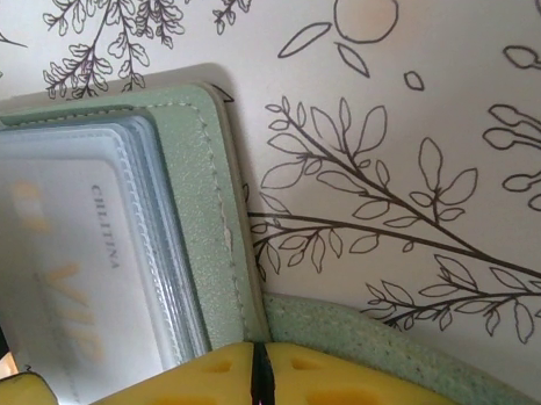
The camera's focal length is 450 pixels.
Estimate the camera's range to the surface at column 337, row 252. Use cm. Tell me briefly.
Approximately 7.9 cm.
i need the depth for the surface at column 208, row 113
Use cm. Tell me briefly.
7.6 cm from the camera.
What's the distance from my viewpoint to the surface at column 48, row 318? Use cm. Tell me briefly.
10.9 cm or so.
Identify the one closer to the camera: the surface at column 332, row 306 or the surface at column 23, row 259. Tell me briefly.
The surface at column 332, row 306 is in front.
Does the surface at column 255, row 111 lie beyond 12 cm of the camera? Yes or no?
no
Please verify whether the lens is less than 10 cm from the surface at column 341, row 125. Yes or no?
yes
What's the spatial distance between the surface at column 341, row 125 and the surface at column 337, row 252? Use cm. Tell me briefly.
It's about 2.2 cm.
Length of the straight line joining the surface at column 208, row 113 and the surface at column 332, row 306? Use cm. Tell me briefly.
It comes to 4.1 cm.
